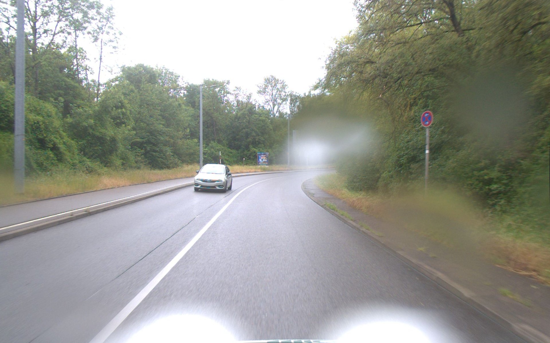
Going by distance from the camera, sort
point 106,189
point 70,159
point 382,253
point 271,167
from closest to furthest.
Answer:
point 382,253 → point 106,189 → point 70,159 → point 271,167

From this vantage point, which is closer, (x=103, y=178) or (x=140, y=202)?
(x=140, y=202)

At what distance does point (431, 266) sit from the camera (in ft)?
23.5

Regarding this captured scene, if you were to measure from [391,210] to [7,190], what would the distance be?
12.7m

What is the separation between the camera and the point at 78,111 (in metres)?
28.6

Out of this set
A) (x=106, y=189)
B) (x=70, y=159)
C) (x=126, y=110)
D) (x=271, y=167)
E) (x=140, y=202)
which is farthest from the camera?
(x=271, y=167)

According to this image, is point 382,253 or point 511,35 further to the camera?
point 382,253

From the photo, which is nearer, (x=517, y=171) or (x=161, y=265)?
(x=161, y=265)

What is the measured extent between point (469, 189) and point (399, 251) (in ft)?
17.0

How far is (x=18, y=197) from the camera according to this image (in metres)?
15.1

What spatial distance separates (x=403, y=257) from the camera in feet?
26.9

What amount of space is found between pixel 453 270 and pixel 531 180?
20.8 ft

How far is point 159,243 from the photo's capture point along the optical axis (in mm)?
9092

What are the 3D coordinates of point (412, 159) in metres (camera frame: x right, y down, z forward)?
(5.81, -0.38, 20.12)

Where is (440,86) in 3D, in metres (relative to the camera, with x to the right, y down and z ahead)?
(6.18, -3.00, 17.73)

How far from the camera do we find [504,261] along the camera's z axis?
7.20 metres

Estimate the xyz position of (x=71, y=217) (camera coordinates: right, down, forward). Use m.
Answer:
(-5.28, 1.19, 11.77)

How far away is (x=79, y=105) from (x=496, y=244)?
31345 mm

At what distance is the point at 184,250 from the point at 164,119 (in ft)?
143

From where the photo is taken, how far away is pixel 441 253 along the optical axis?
810 cm

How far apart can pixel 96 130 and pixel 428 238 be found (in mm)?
24643

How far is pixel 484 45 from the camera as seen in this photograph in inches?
303

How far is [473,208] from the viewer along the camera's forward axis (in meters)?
13.9
